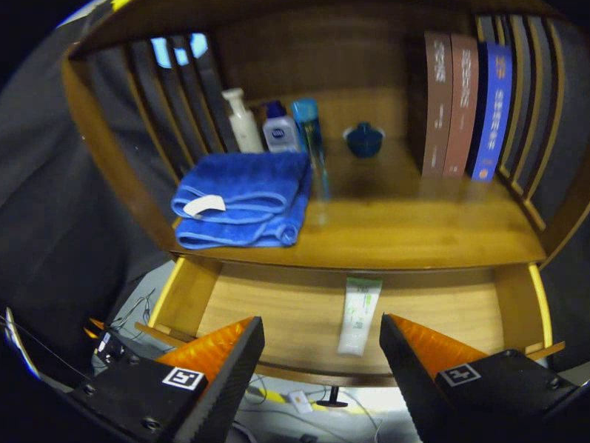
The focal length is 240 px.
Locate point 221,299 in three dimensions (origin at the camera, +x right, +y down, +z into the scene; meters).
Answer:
(-0.126, 0.149, 0.377)

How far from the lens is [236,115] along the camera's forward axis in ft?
1.218

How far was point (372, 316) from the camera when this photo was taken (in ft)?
0.979

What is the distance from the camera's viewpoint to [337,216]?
1.053ft

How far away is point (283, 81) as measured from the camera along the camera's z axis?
0.411 meters

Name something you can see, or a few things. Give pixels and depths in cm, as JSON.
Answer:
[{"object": "drawer", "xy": [303, 313], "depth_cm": 32.9}, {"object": "white tube", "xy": [359, 315], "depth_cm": 30.1}, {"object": "folded blue towel", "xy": [242, 199], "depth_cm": 29.8}, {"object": "small blue lidded pot", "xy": [365, 140], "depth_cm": 38.1}]

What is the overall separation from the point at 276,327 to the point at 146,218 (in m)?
0.255

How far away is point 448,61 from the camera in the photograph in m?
0.190

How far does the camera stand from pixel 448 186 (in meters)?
0.319

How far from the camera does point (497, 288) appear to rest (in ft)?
0.859

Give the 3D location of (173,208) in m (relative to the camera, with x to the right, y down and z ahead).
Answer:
(-0.164, -0.019, 0.298)

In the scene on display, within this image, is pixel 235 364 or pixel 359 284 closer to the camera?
pixel 235 364

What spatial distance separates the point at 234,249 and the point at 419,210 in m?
0.254

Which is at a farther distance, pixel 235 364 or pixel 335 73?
pixel 335 73

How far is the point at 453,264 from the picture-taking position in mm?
224

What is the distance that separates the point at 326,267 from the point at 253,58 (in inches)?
18.21

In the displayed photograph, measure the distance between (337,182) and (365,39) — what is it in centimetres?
32.1
